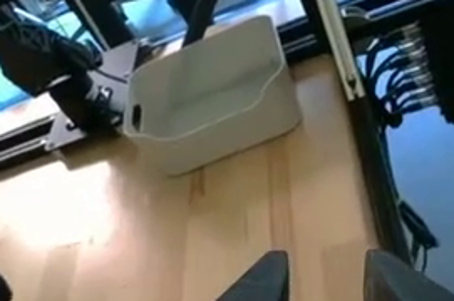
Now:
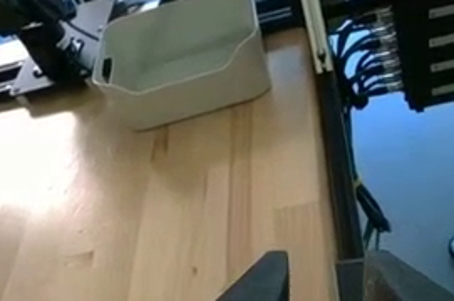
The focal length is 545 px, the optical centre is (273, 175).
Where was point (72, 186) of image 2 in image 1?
[113, 238]
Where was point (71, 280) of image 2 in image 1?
out of view
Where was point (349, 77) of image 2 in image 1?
[380, 97]
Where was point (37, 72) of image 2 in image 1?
[70, 125]
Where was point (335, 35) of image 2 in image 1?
[363, 56]
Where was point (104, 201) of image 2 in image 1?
[145, 252]
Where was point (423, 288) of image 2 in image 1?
on the gripper
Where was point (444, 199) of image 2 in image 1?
out of view
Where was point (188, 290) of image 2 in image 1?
out of view
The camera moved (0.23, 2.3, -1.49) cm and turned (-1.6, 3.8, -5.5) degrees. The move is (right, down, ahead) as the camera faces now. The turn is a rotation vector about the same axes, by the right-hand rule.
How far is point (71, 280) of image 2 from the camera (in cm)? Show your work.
Match in image 1: out of view, so can't triangulate
Estimated depth ≈ 52.6 cm
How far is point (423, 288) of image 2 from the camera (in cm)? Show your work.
Match in image 1: it moves with the camera, so can't triangulate
Estimated depth ≈ 8.7 cm
